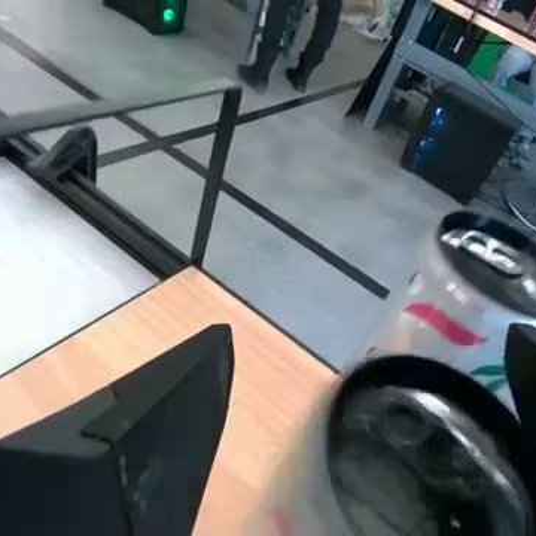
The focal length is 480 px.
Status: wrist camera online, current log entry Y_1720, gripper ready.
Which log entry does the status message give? Y_1720
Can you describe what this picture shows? A robot gripper's black fingers are near two drink cans beside a wood-look tabletop, with a grey floor, computer towers and a person's legs in the background.
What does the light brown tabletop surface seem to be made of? Wood or wood-effect laminate
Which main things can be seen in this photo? Two cans, gripper fingers, a table, computer towers, someone's legs
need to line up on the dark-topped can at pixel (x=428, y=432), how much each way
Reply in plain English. Correction is 0.014 m right and 0.022 m down.
